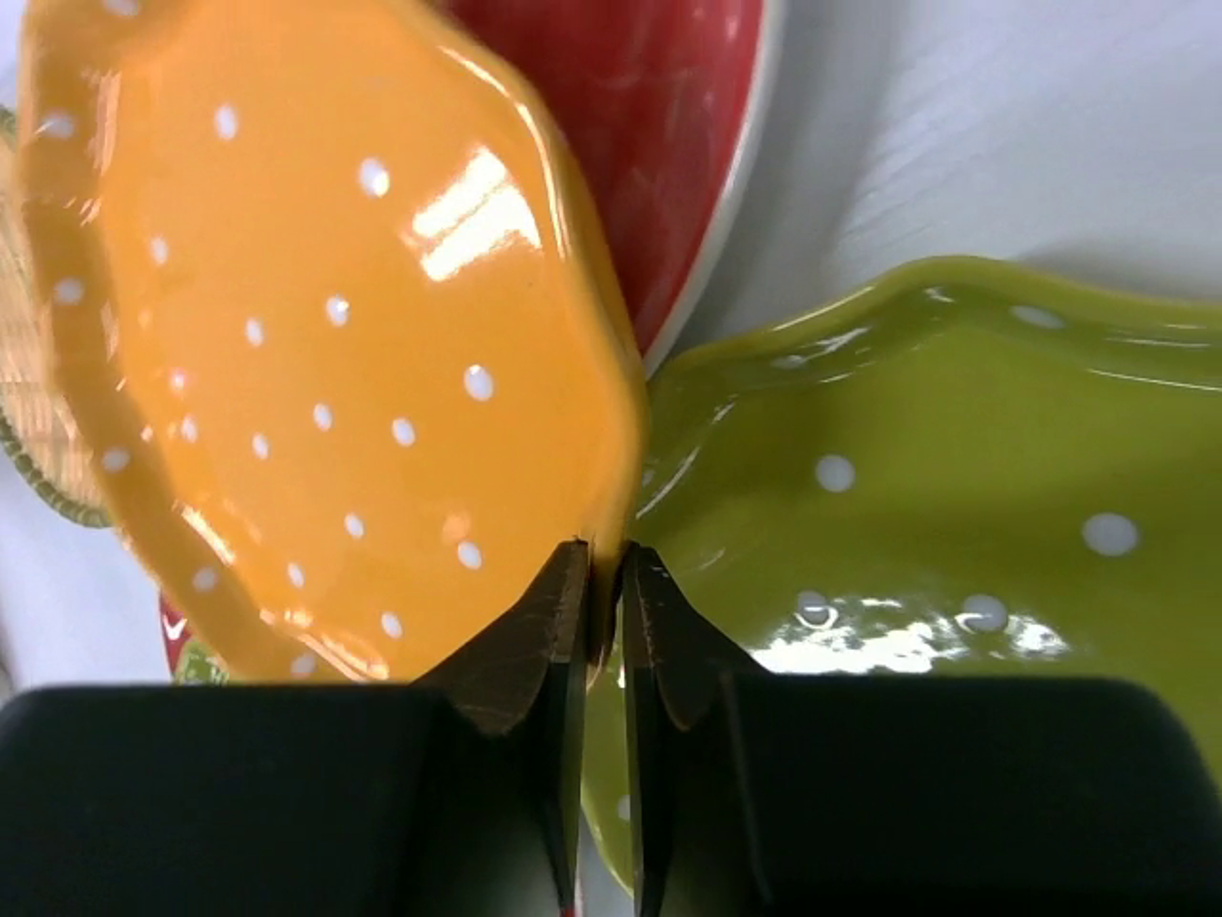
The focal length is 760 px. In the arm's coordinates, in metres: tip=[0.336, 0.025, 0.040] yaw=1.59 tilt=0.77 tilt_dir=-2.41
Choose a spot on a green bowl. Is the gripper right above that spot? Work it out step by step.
Green bowl: at (951, 472)
Where the gripper would land: (669, 518)
Error right in the picture ≈ 0.057 m
Error up in the picture ≈ 0.020 m
Picture right, in the arm's axes = (cos(yaw), sin(yaw)) = (cos(1.59), sin(1.59)) = (-0.019, 1.000)
Picture up, in the arm's axes = (-sin(yaw), cos(yaw)) = (-1.000, -0.019)
Move = error right × picture right + error up × picture up = 0.057 × (-0.019, 1.000) + 0.020 × (-1.000, -0.019) = (-0.021, 0.057) m
Target = tip + move = (0.336, 0.025) + (-0.021, 0.057) = (0.315, 0.082) m
Distance to move = √((-0.021)² + 0.057²) = 0.061 m
Lined up (within 0.02 m)? 0.061 ≥ 0.02, so no
